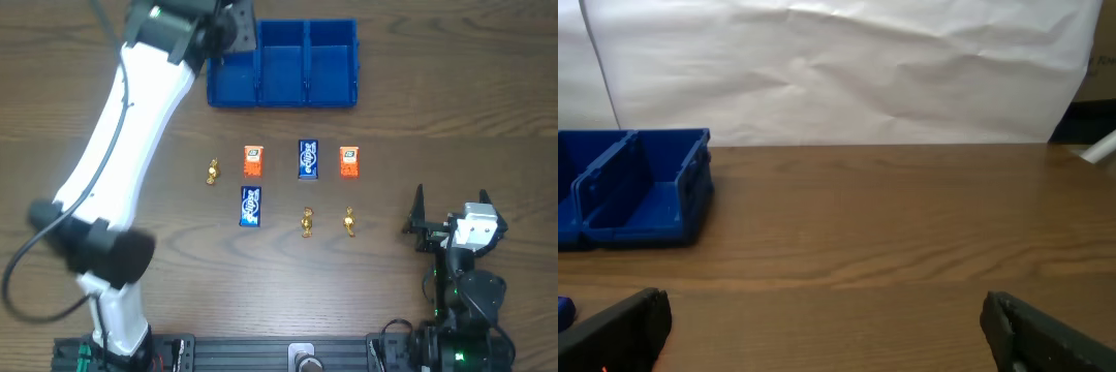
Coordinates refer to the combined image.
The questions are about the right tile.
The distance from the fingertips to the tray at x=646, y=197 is 435 mm.
